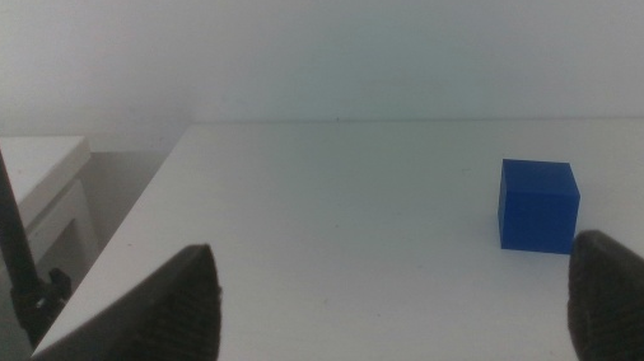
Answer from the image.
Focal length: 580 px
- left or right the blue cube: right
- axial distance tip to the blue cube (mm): 264
